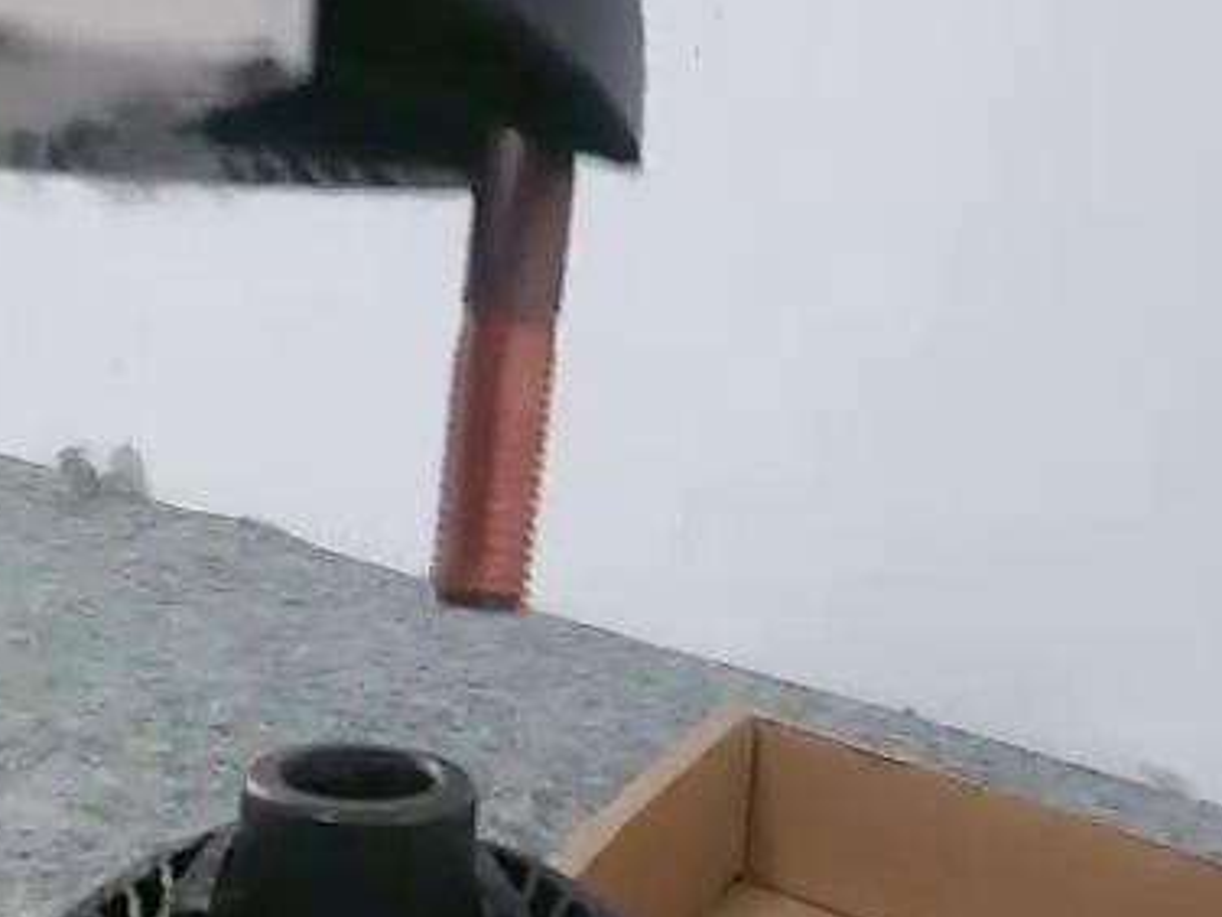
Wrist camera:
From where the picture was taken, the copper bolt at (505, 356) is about 12.9 centimeters away.
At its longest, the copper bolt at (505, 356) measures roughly 4.0 centimeters.
